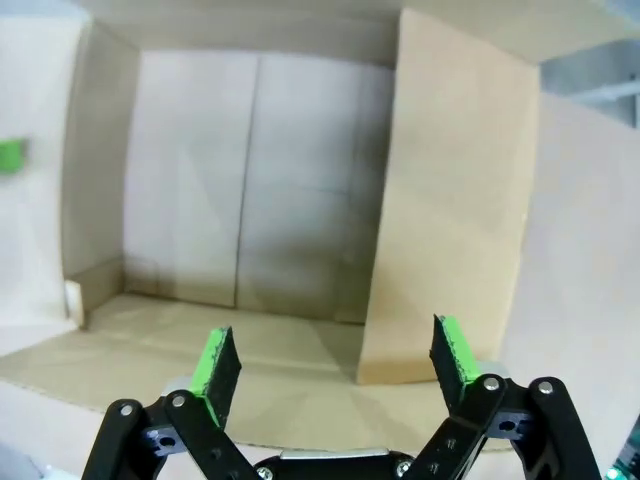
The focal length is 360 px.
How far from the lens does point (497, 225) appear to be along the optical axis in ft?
0.772

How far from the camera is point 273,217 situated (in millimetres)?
340

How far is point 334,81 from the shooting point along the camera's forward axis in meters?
0.318

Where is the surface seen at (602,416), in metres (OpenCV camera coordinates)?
(0.439, 0.263, 0.400)

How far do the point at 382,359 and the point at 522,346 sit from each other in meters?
0.232

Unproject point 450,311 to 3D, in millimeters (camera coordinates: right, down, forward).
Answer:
(93, 46, 248)

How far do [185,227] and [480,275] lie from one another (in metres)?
0.268

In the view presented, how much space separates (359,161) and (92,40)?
26.1 cm

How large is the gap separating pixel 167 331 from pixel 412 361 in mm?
195

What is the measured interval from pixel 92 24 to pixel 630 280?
0.656 metres

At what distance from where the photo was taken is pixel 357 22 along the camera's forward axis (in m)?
0.225

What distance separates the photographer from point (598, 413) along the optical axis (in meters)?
0.398

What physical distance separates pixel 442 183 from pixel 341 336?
16.7 cm

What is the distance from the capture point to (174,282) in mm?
349

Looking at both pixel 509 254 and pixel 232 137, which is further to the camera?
pixel 232 137

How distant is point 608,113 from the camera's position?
1.071ft

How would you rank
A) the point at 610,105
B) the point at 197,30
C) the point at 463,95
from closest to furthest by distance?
the point at 463,95 < the point at 197,30 < the point at 610,105

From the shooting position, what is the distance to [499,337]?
0.831 ft

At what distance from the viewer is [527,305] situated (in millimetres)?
364

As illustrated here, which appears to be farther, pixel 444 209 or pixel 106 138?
pixel 106 138

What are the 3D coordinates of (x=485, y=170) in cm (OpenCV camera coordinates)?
(11.2, -5.3, 22.7)

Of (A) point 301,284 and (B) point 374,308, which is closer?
(B) point 374,308

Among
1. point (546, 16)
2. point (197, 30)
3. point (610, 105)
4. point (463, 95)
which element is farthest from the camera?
point (610, 105)
